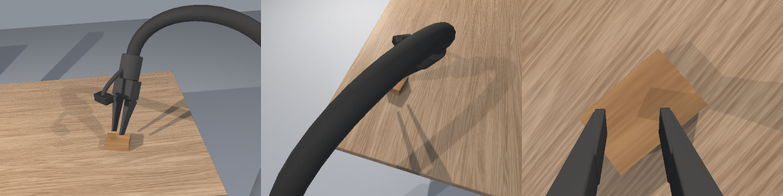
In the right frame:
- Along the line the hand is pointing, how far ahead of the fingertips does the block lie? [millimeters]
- The block is 23 mm ahead.
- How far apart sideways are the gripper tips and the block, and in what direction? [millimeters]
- For the block: 7 mm to the right.
